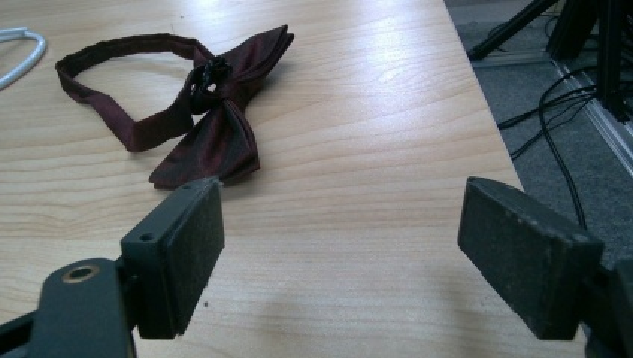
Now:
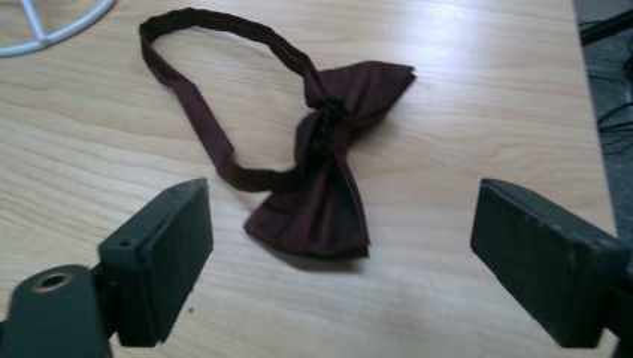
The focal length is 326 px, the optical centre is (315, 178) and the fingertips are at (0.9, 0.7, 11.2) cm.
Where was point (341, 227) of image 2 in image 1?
[232, 149]
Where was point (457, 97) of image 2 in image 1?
[341, 49]
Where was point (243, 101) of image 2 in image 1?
[154, 97]
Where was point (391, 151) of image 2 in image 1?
[286, 98]
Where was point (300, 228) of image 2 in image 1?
[196, 161]
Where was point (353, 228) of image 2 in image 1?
[241, 146]
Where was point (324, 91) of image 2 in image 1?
[208, 56]
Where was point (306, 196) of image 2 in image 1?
[202, 137]
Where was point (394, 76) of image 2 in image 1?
[272, 36]
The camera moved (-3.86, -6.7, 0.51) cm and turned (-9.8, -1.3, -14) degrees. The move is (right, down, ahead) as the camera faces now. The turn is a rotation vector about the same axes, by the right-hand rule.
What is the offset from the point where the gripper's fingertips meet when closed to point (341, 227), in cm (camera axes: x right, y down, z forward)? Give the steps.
Match in image 1: (232, 149)
Lens distortion: small
With the camera's turn undone = (232, 149) rotated by (9.8, 1.3, 14) degrees = (254, 73)
Parallax in y = 73 − 227 = -154 px
Pixels from centre = 73 − 178 = -105 px
Depth = (focal length × move down − pixels from centre × move ahead) ÷ parallax = (326 × (-6.7) − (-105) × 0.51) ÷ (-154) = (-2184.2 − (-53.55)) ÷ (-154) = -2130.65 ÷ (-154) = 13.8 cm
Right of the camera = (x − centre x) × depth ÷ focal length = (341 − 315) × 13.8 ÷ 326 = 1.1 cm
Down from the camera = (y − centre y) × depth ÷ focal length = (227 − 178) × 13.8 ÷ 326 = 2.1 cm
From the fingertips = (right, down, depth) − fingertips = (1.1, 2.1, 13.8) − (0.9, 0.7, 11.2) = (0.2, 1.4, 2.6) cm
Between the fingers? no
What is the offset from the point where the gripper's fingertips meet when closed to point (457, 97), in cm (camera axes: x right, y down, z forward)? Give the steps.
Match in image 1: (341, 49)
Lens distortion: small
With the camera's turn undone = (341, 49) rotated by (9.8, 1.3, 14) degrees = (391, -8)
Parallax in y = -8 − 97 = -105 px
Pixels from centre = -8 − 178 = -186 px
Depth = (focal length × move down − pixels from centre × move ahead) ÷ parallax = (326 × (-6.7) − (-186) × 0.51) ÷ (-105) = (-2184.2 − (-94.86)) ÷ (-105) = -2089.34 ÷ (-105) = 19.9 cm
Right of the camera = (x − centre x) × depth ÷ focal length = (457 − 315) × 19.9 ÷ 326 = 8.7 cm
Down from the camera = (y − centre y) × depth ÷ focal length = (97 − 178) × 19.9 ÷ 326 = -4.9 cm
From the fingertips = (right, down, depth) − fingertips = (8.7, -4.9, 19.9) − (0.9, 0.7, 11.2) = (7.8, -5.6, 8.7) cm
Between the fingers? no
